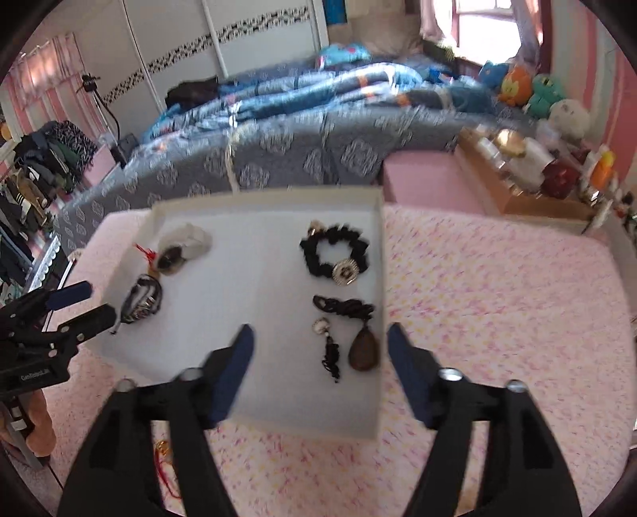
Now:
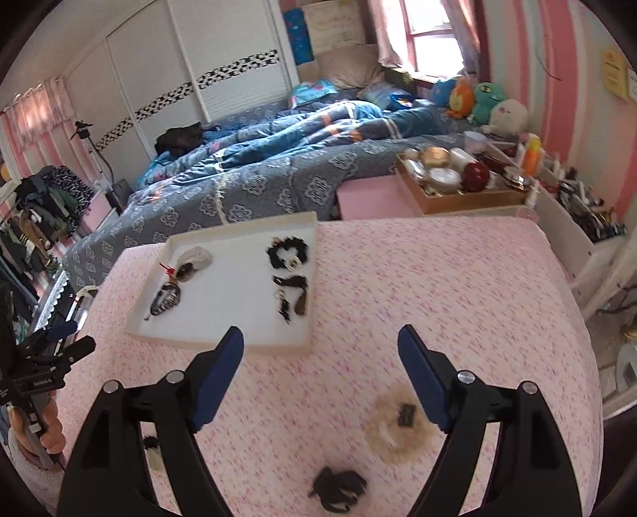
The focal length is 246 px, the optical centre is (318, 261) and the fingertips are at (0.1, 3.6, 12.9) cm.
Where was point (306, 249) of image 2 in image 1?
[366, 250]
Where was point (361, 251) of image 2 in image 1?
[444, 260]
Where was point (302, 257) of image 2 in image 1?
[359, 262]
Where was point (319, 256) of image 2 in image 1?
[384, 261]
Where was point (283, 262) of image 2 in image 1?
[328, 268]
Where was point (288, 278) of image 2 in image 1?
[338, 299]
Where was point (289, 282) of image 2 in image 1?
[338, 308]
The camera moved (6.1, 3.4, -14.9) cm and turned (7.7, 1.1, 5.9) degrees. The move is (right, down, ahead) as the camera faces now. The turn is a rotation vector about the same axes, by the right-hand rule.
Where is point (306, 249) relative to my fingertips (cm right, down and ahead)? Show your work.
Same point in image 1: (366, 250)
Lens distortion: small
With the camera's turn undone = (366, 250) rotated by (-7.7, -1.1, -5.9) degrees = (362, 278)
Disparity in x = 362 - 306 = 56 px
Pixels from centre = 362 - 318 = 44 px
Depth = (focal length * move right - pixels from centre * move ahead) / disparity = (246 * 6.1 - 44 * (-14.9)) / 56 = (1500.6 - (-655.6)) / 56 = 2156.2 / 56 = 38.5 cm
Right of the camera = (x - centre x) * depth / focal length = (306 - 318) * 38.5 / 246 = -1.9 cm
Down from the camera = (y - centre y) * depth / focal length = (249 - 261) * 38.5 / 246 = -1.9 cm
From the fingertips = (right, down, depth) - fingertips = (-1.9, -1.9, 38.5) - (0.1, 3.6, 12.9) = (-2.0, -5.5, 25.6) cm
Between the fingers? no
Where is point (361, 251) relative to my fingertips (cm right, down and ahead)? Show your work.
Same point in image 1: (444, 260)
Lens distortion: too large to triangulate
Depth by eye ~ 37.4 cm
Right of the camera = (x - centre x) * depth / focal length = (361 - 318) * 37.4 / 246 = 6.5 cm
Down from the camera = (y - centre y) * depth / focal length = (251 - 261) * 37.4 / 246 = -1.5 cm
From the fingertips = (right, down, depth) - fingertips = (6.5, -1.5, 37.4) - (0.1, 3.6, 12.9) = (6.4, -5.1, 24.5) cm
Between the fingers? no
